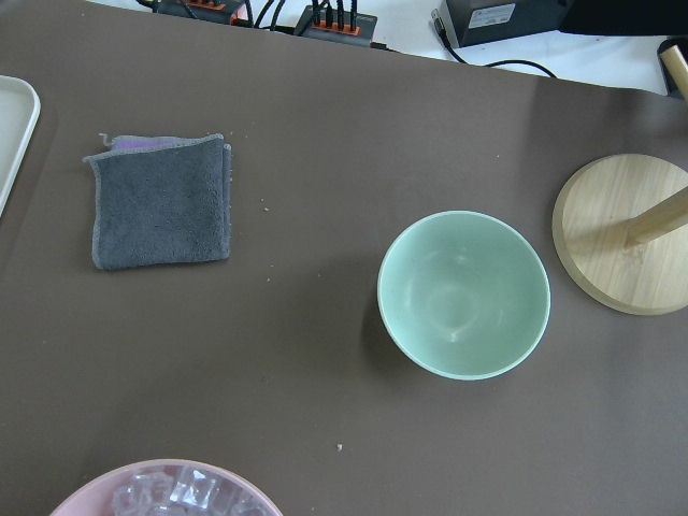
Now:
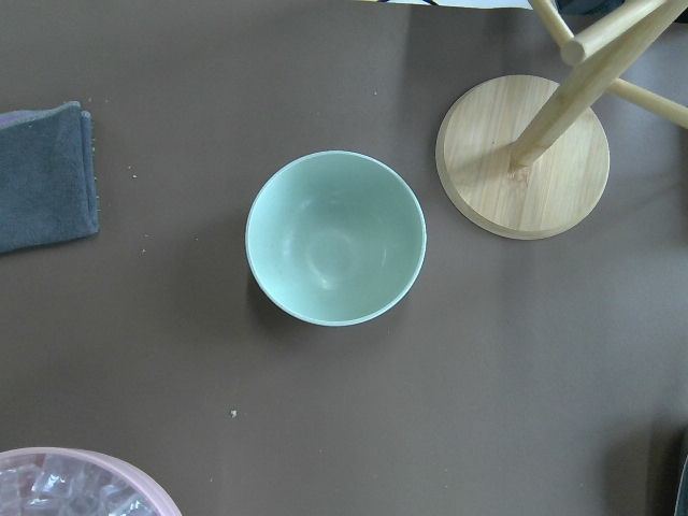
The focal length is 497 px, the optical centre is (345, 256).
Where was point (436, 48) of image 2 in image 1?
[560, 120]
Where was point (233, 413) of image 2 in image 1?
[339, 447]
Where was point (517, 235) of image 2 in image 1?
[628, 310]
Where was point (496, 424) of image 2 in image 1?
[593, 493]
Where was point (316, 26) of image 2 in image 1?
[447, 87]
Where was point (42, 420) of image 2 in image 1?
[159, 429]
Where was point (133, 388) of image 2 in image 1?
[247, 410]
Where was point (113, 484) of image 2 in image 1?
[243, 502]
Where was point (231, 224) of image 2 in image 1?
[352, 264]
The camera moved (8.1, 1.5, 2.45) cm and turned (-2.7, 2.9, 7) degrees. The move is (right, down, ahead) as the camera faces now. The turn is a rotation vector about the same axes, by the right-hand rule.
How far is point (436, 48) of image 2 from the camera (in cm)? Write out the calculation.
Same point in image 1: (560, 120)
Lens distortion: small
With the camera's turn undone = (560, 120) rotated by (2.7, -2.9, -7) degrees = (514, 74)
Disparity in x = 514 - 436 = 78 px
Pixels from centre = 514 - 345 = 169 px
Depth = (focal length × move right - pixels from centre × move ahead) / disparity = (497 × 8.1 - 169 × 2.45) / 78 = (4025.7 - 414.05) / 78 = 3611.65 / 78 = 46.3 cm
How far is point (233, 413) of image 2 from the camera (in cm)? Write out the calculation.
Same point in image 1: (339, 447)
Lens distortion: small
With the camera's turn undone = (339, 447) rotated by (2.7, -2.9, -7) degrees = (336, 422)
Disparity in x = 336 - 233 = 103 px
Pixels from centre = 336 - 345 = -9 px
Depth = (focal length × move right - pixels from centre × move ahead) / disparity = (497 × 8.1 - (-9) × 2.45) / 103 = (4025.7 - (-22.05)) / 103 = 4047.75 / 103 = 39.3 cm
